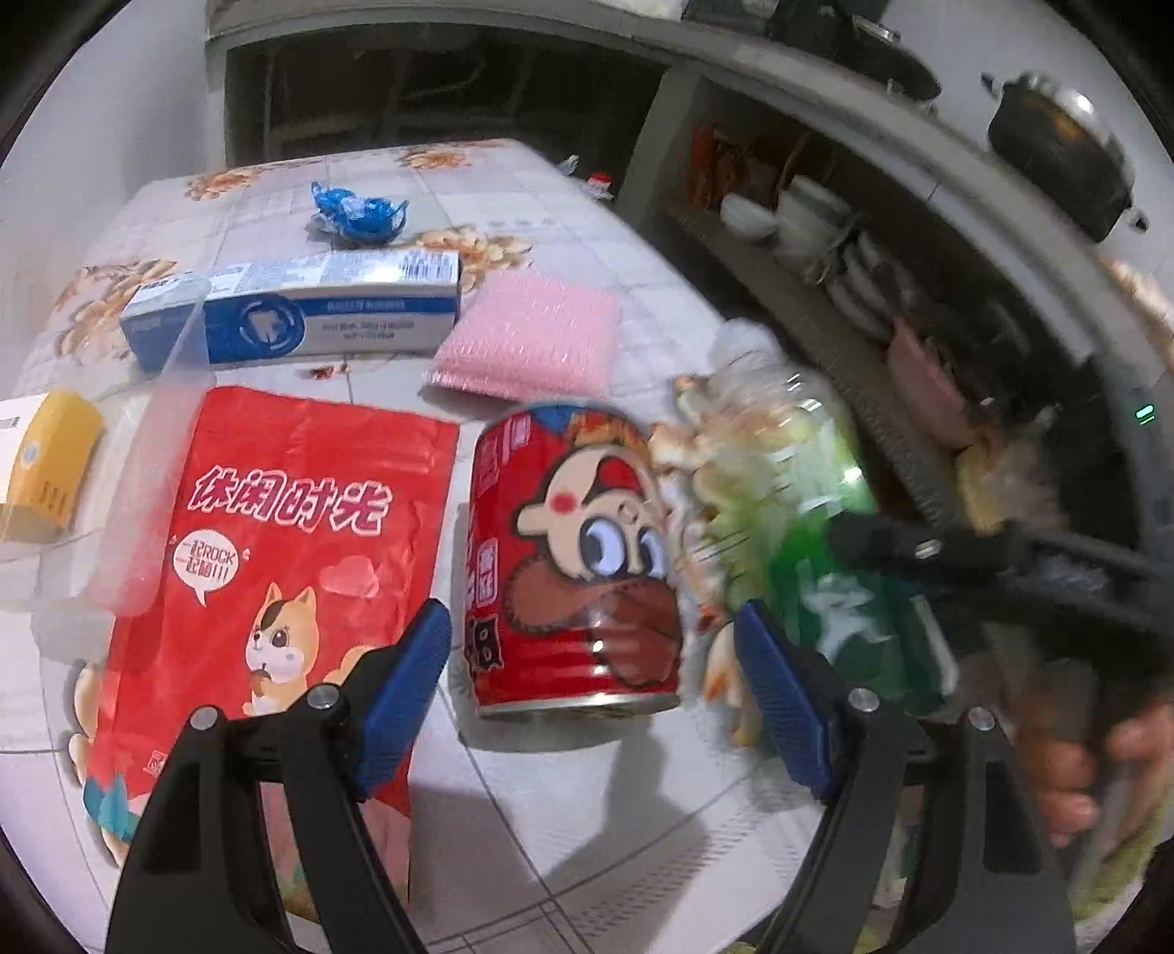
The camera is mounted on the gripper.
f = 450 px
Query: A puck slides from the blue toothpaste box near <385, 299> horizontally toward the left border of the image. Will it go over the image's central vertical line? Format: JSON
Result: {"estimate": "no"}
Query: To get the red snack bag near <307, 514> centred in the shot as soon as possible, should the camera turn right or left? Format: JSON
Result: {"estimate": "left"}
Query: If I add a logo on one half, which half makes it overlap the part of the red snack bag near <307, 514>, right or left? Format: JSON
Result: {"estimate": "left"}
